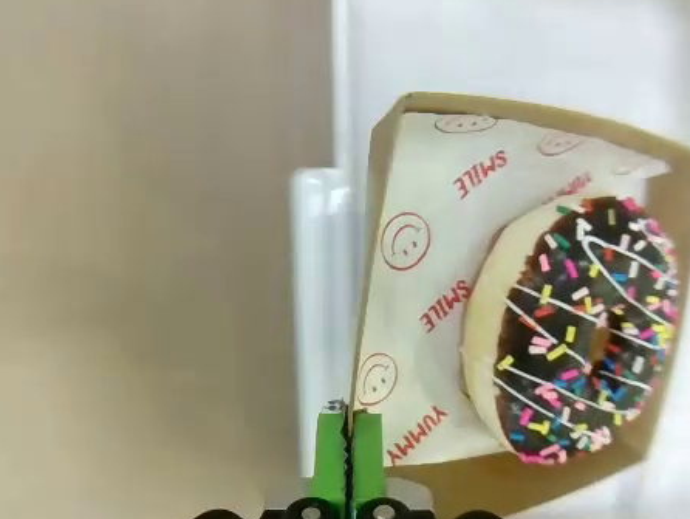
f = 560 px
Prompt: I need the actual distance from pixel (101, 127) to pixel (495, 68), not the on-screen one.
Response: about 16.4 cm

Prompt: If I'm looking through this camera, how far away is pixel (101, 127)?
Response: about 22.2 cm

Prompt: Pixel (376, 433) vs pixel (197, 154): is the first one farther from the camera?
Response: no

Prompt: depth of pixel (285, 79)
Response: about 21.4 cm

Prompt: Range to pixel (483, 37)?
Response: about 19.9 cm

Prompt: Compare the depth of pixel (495, 68) and pixel (661, 360). Which is farther?
Response: pixel (495, 68)

